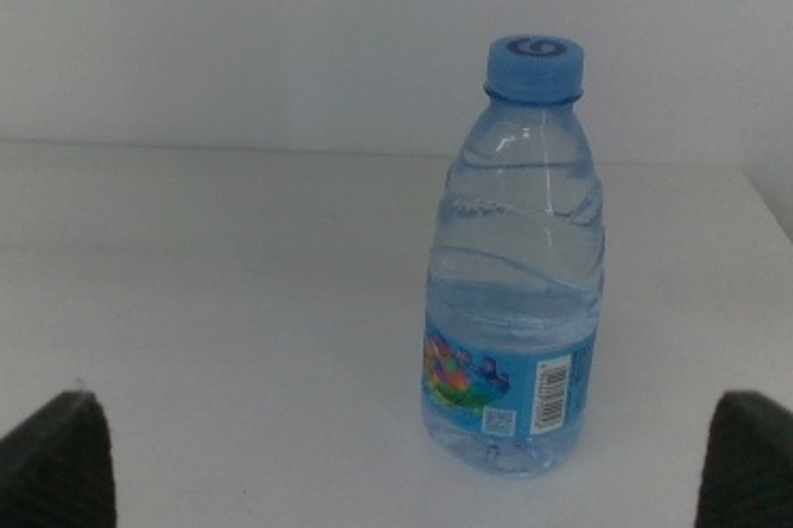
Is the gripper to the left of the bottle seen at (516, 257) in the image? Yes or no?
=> yes
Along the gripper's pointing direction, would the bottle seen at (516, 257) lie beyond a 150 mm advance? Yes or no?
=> yes
